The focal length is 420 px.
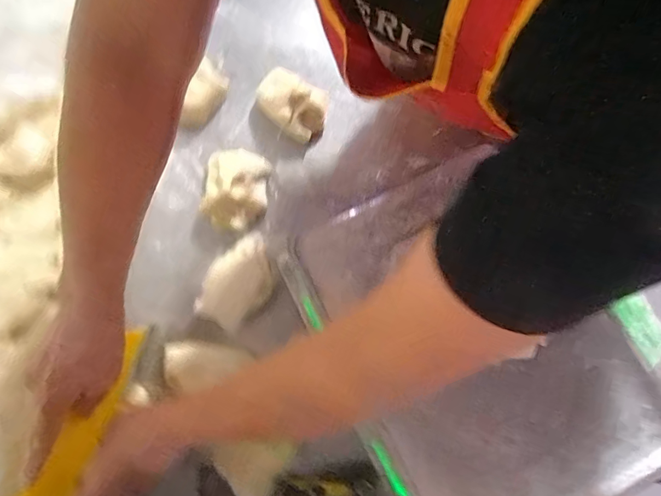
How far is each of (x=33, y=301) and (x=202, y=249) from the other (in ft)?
0.58

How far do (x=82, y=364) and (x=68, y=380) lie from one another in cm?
1.5

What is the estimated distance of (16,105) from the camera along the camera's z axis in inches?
18.85

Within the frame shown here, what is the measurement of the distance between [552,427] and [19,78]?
2.189 ft

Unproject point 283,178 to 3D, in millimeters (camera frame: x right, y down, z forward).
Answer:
(-60, -89, 540)

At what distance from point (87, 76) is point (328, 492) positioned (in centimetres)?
44.7

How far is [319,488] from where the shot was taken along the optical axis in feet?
1.49

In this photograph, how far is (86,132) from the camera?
0.32 metres

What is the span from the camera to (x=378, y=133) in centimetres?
55.0

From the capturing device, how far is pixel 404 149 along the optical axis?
53.9 cm

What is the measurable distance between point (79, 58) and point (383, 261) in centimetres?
29.7

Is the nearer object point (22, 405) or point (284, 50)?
point (22, 405)

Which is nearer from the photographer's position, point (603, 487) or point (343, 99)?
point (603, 487)

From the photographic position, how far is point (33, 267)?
1.420 feet

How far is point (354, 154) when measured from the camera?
550mm

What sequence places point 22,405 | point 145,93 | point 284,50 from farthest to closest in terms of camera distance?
point 284,50 → point 22,405 → point 145,93

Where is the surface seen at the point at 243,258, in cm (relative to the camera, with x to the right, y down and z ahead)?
(-10.3, 1.3, 50.1)

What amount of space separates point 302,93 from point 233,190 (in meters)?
0.15

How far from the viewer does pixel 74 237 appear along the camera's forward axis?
1.114 feet

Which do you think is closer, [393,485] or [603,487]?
[603,487]

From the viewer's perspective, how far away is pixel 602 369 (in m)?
0.39

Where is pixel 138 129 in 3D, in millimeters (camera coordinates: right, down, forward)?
(-153, -94, 336)

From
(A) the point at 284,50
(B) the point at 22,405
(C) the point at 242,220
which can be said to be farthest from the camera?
(A) the point at 284,50
